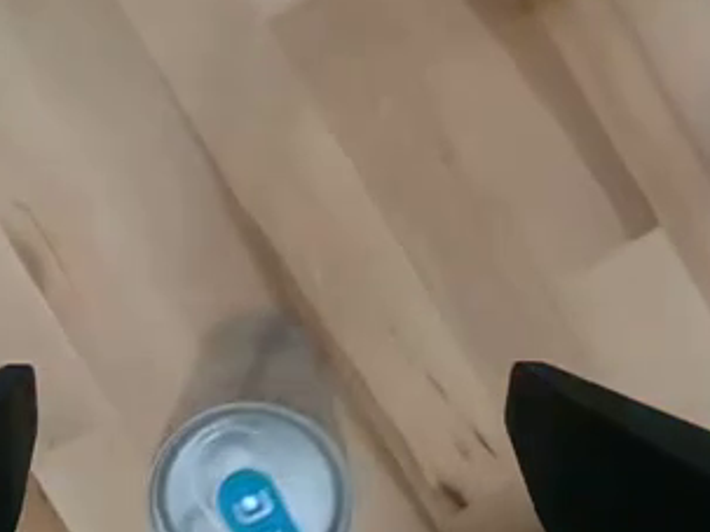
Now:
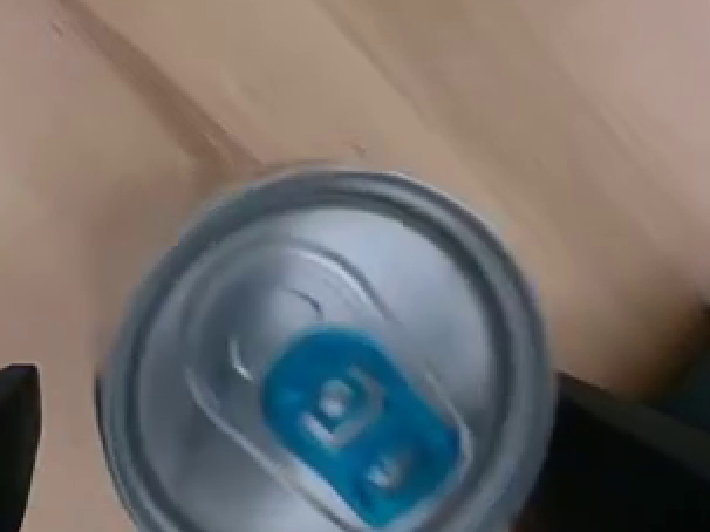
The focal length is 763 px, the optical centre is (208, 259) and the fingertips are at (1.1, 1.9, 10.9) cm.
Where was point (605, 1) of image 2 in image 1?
[606, 274]
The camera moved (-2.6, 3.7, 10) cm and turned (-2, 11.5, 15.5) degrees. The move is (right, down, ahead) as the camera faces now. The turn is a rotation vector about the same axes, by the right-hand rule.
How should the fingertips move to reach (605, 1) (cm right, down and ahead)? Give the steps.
In image 1: (606, 274)
Lens distortion: small
Without the rotation = (606, 274) rotated by (2, -11.5, -15.5) degrees = (417, 168)
Shift in x = 417 - 605 = -188 px
Pixels from centre = 417 - 208 = 209 px
Depth = (focal length · move right - pixels from centre · move ahead) / shift = (763 · (-2.6) - 209 · 10) / (-188) = (-1983.8 - 2090) / (-188) = -4073.8 / (-188) = 21.7 cm
Right of the camera = (x - centre x) · depth / focal length = (605 - 208) · 21.7 / 763 = 11.3 cm
Down from the camera = (y - centre y) · depth / focal length = (1 - 259) · 21.7 / 763 = -7.3 cm
From the fingertips = (right, down, depth) - fingertips = (11.3, -7.3, 21.7) - (1.1, 1.9, 10.9) = (10.2, -9.2, 10.8) cm
If I closed now, would that point be between the fingertips? no
